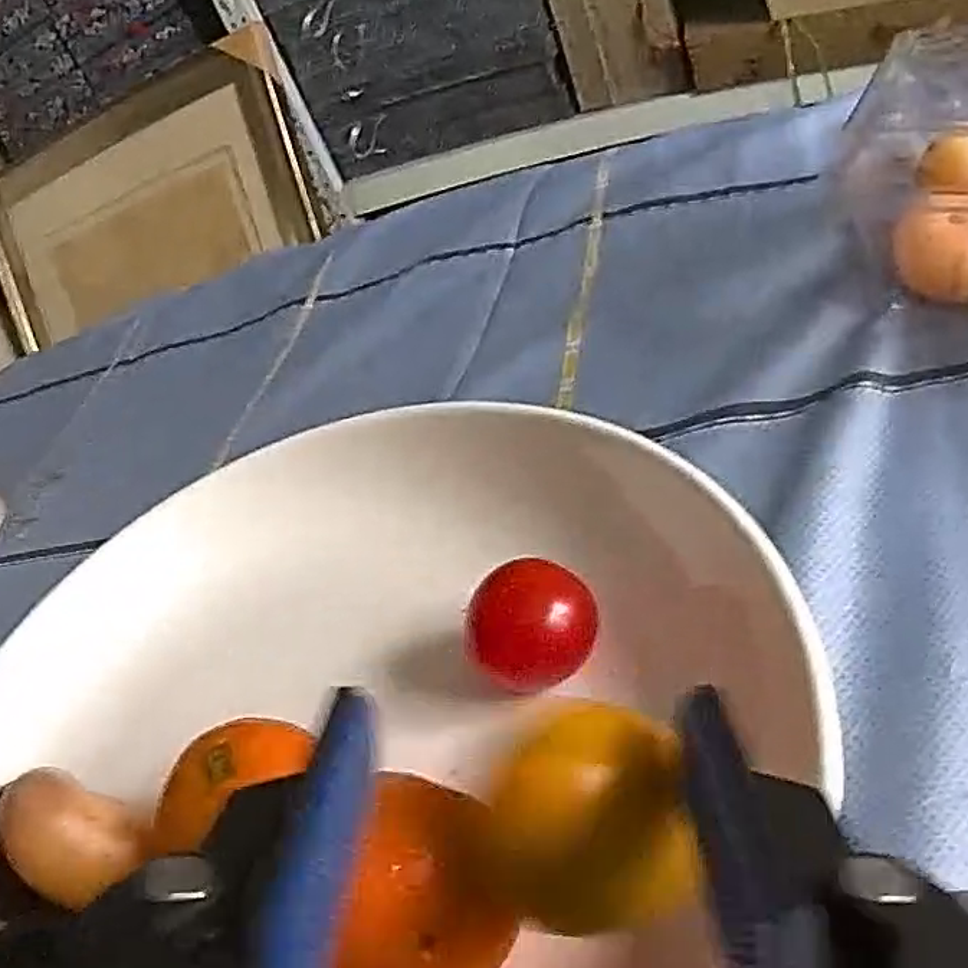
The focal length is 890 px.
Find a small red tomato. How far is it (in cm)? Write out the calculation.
Position in the image: (532, 622)
Edge pixels: (484, 671), (577, 577)
Size in the image = √((577 - 484)² + (671 - 577)²) = 132 px
True size ≈ 3.0 cm
Depth = focal length · true size / size in the image = 890 · 3.0 / 132 = 20.2 cm
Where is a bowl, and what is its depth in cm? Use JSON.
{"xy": [332, 555], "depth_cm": 26.8}
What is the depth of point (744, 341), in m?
0.295
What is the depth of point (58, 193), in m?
1.238
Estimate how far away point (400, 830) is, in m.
0.139
